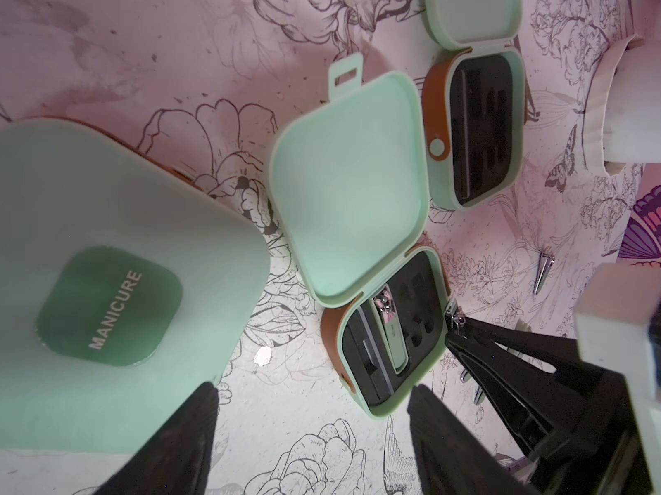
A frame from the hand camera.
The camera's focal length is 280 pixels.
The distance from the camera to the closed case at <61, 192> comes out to 9 centimeters.
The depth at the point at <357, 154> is 15 centimeters.
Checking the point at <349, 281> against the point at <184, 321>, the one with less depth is the point at <184, 321>.
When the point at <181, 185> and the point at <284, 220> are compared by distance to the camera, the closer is the point at <181, 185>.
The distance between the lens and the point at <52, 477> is 12 centimeters.
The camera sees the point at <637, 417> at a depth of 11 centimeters.
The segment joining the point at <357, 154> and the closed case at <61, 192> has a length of 13 centimeters.
